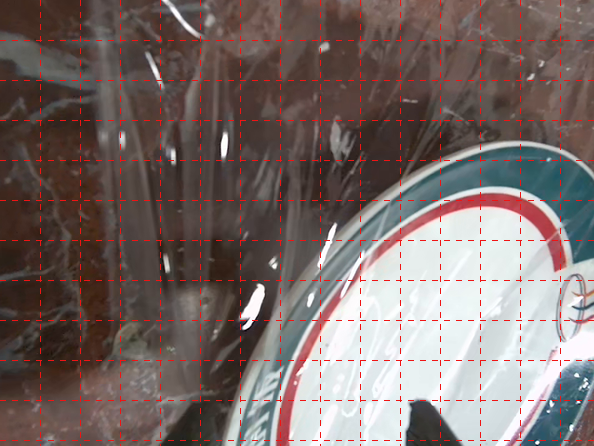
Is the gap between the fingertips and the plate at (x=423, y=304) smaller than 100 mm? yes
